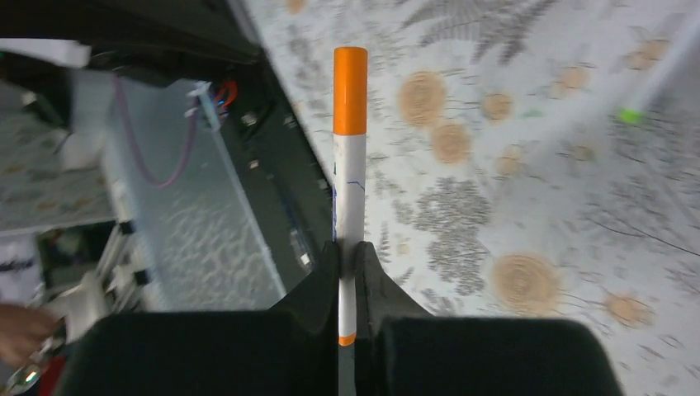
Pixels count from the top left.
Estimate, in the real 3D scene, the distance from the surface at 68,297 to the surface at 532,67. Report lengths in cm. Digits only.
102.4
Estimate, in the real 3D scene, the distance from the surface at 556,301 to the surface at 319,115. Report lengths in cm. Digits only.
24.1
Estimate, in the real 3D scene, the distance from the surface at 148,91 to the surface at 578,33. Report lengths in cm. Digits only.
61.1
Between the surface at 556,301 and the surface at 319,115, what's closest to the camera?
surface at 556,301
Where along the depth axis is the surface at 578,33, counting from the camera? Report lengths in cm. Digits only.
19.6
